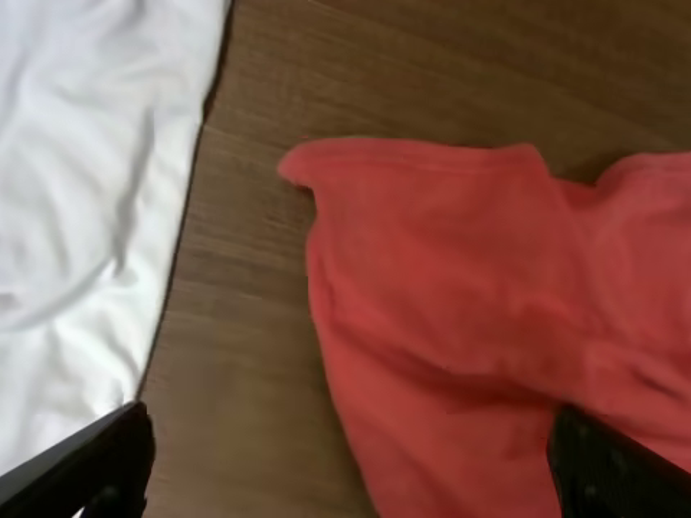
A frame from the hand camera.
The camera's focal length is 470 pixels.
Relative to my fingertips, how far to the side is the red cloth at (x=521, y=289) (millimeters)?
85 to the right

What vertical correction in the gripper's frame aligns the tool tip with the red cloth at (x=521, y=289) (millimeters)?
45 down

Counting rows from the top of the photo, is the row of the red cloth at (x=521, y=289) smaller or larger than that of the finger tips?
smaller

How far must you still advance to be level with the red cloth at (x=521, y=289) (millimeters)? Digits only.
135

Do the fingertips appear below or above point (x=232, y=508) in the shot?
above

